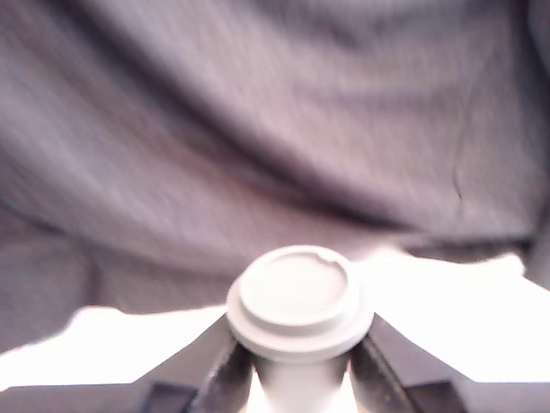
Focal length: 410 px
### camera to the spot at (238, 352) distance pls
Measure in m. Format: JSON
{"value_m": 0.099}

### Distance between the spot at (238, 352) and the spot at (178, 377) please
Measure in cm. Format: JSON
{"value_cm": 2.0}

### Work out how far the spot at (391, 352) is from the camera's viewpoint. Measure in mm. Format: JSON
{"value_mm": 88}

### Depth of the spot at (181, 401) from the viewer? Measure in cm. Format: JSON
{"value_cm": 6.8}

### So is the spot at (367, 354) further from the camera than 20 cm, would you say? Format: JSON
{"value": false}

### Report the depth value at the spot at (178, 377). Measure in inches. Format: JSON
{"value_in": 3.2}

